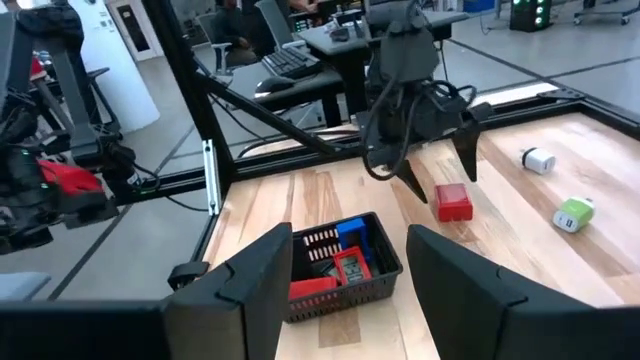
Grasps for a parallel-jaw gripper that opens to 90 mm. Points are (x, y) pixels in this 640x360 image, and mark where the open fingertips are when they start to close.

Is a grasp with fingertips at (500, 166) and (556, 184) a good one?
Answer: No

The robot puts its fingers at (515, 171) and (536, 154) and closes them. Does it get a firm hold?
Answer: Yes

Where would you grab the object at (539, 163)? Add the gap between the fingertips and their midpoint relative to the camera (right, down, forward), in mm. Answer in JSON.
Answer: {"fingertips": [[509, 159], [566, 173]], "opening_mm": 85, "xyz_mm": [345, -26, 514]}

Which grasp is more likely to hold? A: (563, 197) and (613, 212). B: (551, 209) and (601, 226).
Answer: B

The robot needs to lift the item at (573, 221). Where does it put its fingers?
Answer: [[553, 210], [594, 229]]

